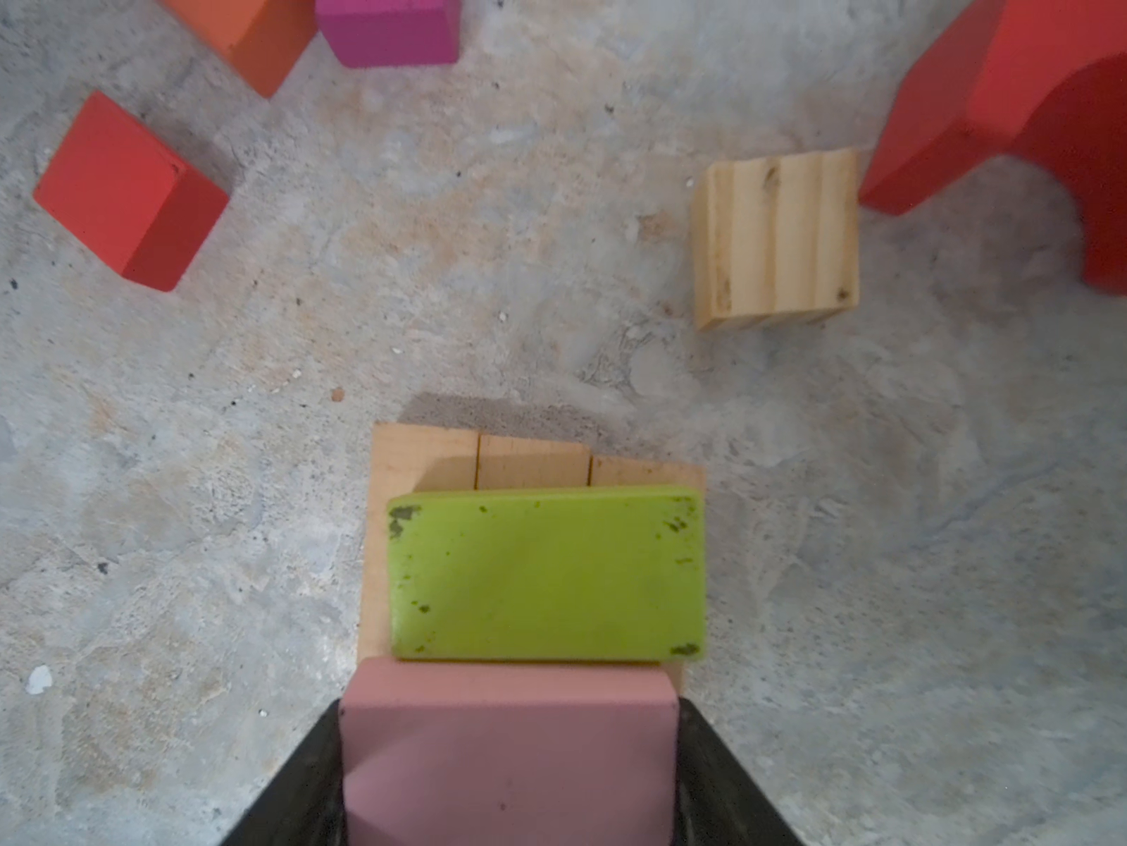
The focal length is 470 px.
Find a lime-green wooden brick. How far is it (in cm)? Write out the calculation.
Location: (544, 575)
Opposite edges: (388, 582), (704, 573)
Apparent size = sqrt((704 - 388)^2 + (582 - 573)^2) = 316 px
Real size: about 6.0 cm
Distance = focal length * real size / apparent size = 470 * 6.0 / 316 = 8.9 cm
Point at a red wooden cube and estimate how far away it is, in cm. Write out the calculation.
Location: (127, 192)
Opposite edges: (86, 246), (168, 147)
Apparent size = sqrt((168 - 86)^2 + (246 - 147)^2) = 129 px
Real size: about 3.0 cm
Distance = focal length * real size / apparent size = 470 * 3.0 / 129 = 10.9 cm
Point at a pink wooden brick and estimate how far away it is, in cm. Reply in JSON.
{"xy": [506, 753], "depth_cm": 8.4}
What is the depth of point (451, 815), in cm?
8.4
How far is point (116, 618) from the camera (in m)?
0.13
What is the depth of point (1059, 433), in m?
0.11
